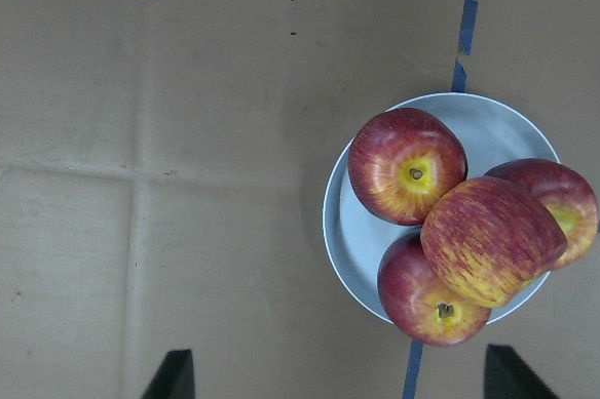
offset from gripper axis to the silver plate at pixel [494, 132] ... right by 13.0 cm; up by 7.8 cm
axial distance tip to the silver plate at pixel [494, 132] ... 20.3 cm
